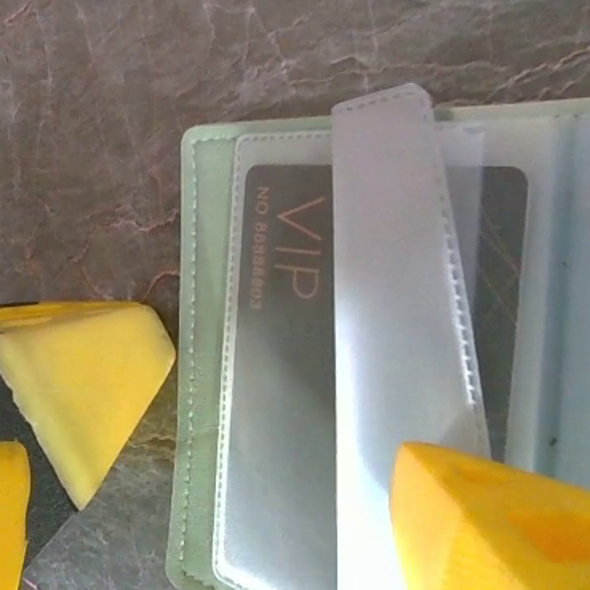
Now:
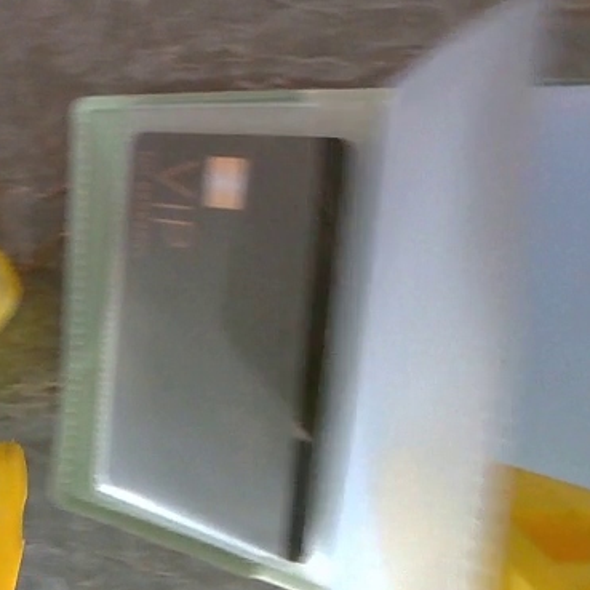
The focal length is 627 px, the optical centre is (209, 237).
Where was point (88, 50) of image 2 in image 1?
[193, 69]
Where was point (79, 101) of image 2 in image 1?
[182, 126]
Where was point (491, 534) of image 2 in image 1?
on the gripper
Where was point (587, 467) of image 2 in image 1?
out of view
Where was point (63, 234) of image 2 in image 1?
[167, 271]
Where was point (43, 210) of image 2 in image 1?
[147, 245]
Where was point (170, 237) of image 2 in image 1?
[288, 281]
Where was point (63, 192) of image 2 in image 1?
[166, 226]
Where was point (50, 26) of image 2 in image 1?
[152, 46]
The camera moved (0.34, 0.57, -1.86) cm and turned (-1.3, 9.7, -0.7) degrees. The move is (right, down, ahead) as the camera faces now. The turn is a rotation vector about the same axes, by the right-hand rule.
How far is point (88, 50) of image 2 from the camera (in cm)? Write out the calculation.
In image 1: (193, 69)
Lens distortion: small
Without the rotation = (193, 69) rotated by (1.3, -9.7, 0.7) degrees = (87, 49)
Shift in x = 87 − 88 = -1 px, too small to triangulate
Estimated depth ≈ 16.8 cm
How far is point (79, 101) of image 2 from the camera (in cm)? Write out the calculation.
In image 1: (182, 126)
Lens distortion: small
Without the rotation = (182, 126) rotated by (1.3, -9.7, 0.7) degrees = (75, 108)
Shift in y = 108 − 101 = 7 px, too small to triangulate
Estimated depth ≈ 16.9 cm
